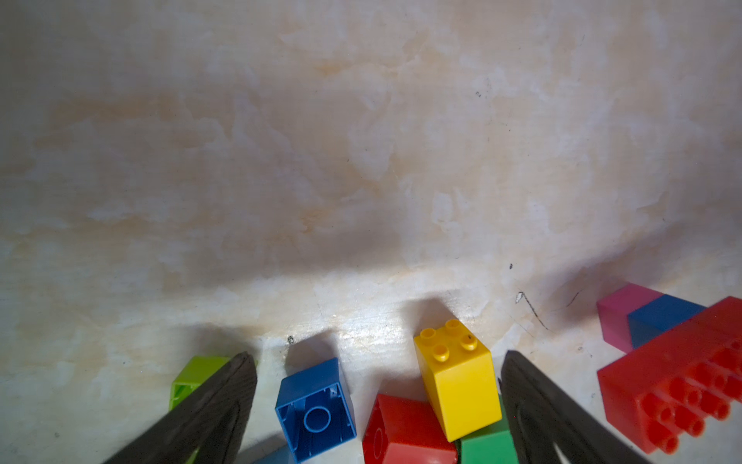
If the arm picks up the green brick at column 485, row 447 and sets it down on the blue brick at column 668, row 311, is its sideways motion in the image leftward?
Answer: no
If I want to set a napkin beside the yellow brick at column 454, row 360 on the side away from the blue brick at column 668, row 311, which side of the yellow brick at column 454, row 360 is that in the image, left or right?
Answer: left
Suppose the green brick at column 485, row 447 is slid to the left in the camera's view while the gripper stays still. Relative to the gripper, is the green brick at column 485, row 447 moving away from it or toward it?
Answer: toward it
